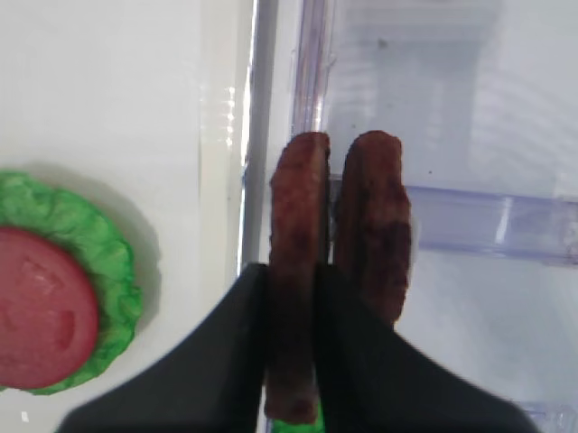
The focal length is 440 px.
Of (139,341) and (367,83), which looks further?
(139,341)

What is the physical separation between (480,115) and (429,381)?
0.185m

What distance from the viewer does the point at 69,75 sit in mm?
213

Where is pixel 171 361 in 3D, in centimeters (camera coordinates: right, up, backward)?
(-2.0, -2.6, -7.3)

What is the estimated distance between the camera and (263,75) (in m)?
0.215

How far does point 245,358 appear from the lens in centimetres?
7.6

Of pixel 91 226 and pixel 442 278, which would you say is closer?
pixel 91 226

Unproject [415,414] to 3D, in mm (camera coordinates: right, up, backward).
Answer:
(15, -26, -55)

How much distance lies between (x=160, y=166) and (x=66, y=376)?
11.4cm

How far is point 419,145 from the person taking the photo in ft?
0.736

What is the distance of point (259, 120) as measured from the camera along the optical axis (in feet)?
0.722

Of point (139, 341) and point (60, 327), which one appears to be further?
point (139, 341)

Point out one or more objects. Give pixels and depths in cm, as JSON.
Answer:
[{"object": "stacked tomato slice", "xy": [41, 321], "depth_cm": 21.4}, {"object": "tray", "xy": [216, 179], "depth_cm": 22.7}]

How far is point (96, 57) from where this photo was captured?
21.1 centimetres

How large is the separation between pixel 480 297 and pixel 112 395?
0.228 metres

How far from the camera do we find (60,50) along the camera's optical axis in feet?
0.688

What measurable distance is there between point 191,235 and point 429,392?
188 mm

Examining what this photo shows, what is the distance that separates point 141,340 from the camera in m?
0.250
